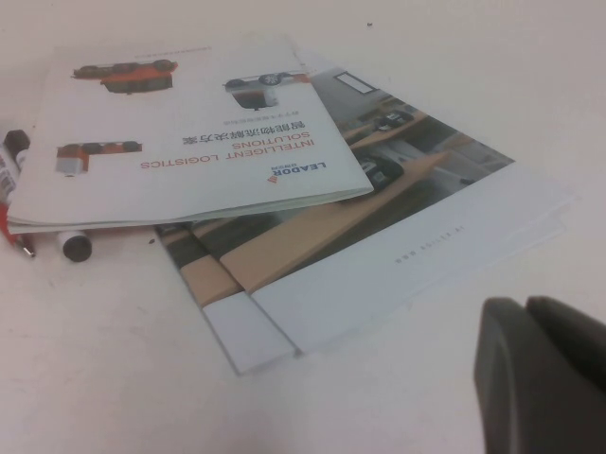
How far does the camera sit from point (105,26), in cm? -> Point (105,26) sits about 61.3 cm away.
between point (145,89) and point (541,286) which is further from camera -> It's point (145,89).
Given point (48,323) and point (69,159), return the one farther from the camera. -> The farther one is point (69,159).
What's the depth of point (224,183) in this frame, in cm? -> That's 38.5 cm.
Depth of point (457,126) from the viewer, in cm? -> 44.6 cm from the camera.
